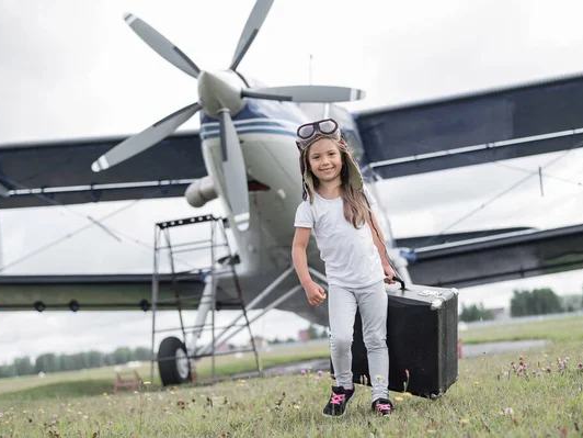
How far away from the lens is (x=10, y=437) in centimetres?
266

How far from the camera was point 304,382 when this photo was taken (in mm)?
4449

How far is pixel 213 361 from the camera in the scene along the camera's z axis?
679 centimetres

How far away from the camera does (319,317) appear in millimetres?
10855

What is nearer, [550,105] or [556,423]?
[556,423]

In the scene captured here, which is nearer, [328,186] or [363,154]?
[328,186]

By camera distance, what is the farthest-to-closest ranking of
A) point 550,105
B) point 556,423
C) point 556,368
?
point 550,105
point 556,368
point 556,423

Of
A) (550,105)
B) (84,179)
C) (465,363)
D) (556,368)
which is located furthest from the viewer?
(84,179)

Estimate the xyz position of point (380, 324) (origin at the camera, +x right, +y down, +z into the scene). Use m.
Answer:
(0.42, 0.50, 2.67)

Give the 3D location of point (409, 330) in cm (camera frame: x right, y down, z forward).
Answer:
(56, 53, 269)

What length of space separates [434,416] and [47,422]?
7.86 ft

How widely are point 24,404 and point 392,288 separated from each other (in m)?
4.31

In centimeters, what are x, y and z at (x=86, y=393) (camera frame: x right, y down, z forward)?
(-315, 267, 869)

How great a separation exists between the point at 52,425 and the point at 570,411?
261 cm

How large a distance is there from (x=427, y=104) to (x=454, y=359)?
6.87 metres

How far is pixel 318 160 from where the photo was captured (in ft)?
8.88

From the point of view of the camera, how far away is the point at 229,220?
8.15 meters

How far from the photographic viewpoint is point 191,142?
9799mm

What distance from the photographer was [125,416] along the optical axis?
11.0 ft

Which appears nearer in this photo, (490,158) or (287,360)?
(490,158)

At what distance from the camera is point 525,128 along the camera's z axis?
9.82 metres

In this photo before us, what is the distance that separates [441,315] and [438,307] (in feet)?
0.18

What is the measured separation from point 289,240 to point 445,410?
600 centimetres
